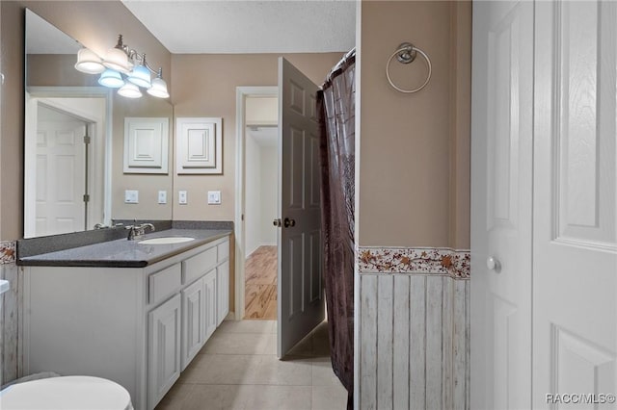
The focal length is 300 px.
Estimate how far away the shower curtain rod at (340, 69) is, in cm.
167.3
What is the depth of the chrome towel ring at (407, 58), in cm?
115.0
